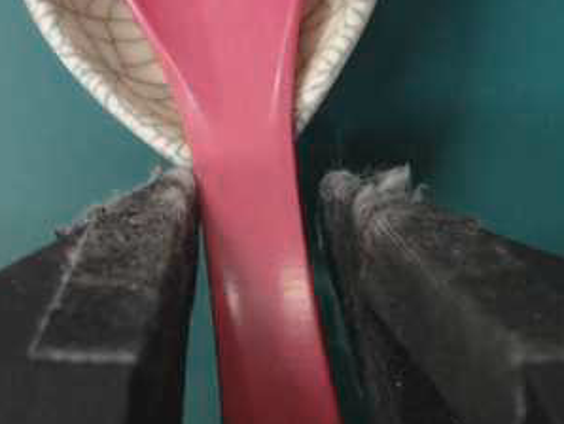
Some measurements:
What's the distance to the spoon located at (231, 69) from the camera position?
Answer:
7.2 inches
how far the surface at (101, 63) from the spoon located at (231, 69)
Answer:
0.8 inches
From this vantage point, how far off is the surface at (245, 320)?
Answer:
6.6 inches
